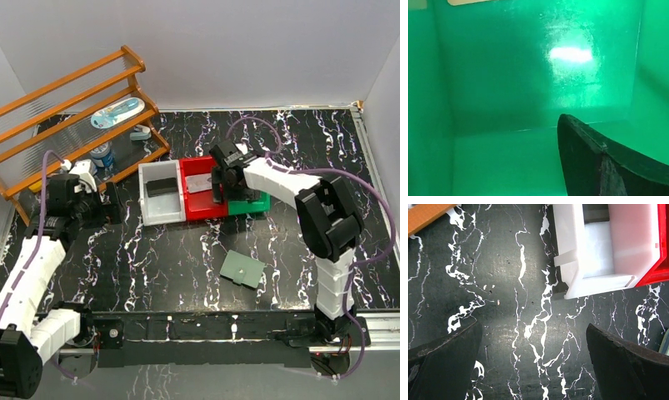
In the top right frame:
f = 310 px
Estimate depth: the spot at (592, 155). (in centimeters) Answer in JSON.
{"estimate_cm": 10.2}
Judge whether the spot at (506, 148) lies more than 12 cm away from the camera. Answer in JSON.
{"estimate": true}
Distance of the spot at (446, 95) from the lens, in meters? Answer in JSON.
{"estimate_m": 0.150}
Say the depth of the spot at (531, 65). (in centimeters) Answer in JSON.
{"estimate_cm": 15.9}
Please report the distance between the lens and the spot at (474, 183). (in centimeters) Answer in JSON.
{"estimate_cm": 15.3}
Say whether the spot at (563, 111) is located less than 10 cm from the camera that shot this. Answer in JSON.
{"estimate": false}
